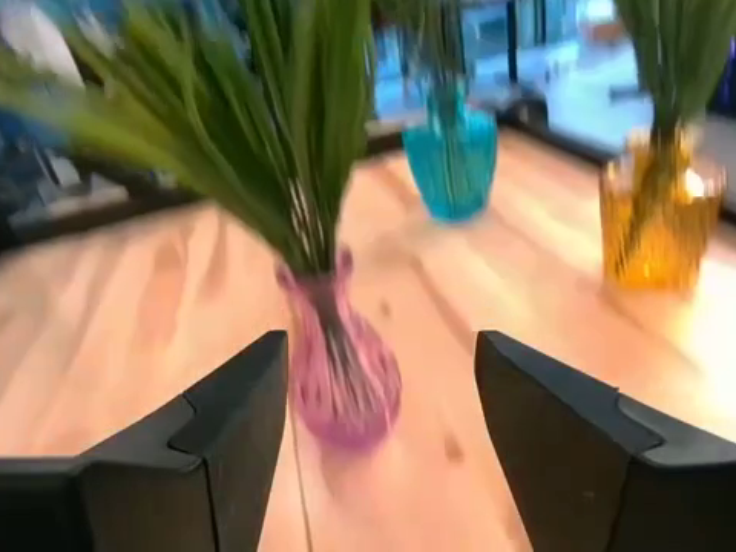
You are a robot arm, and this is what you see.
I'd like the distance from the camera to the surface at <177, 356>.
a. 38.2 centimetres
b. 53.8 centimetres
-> a
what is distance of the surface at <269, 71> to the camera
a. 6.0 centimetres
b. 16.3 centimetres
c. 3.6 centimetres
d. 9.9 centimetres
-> b
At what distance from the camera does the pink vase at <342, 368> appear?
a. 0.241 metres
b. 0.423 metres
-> a
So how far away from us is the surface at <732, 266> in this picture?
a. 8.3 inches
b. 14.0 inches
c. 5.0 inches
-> b
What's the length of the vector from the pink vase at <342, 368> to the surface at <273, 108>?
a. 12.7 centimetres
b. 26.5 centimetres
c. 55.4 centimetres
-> a
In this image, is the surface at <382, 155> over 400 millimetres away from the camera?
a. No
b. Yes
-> b
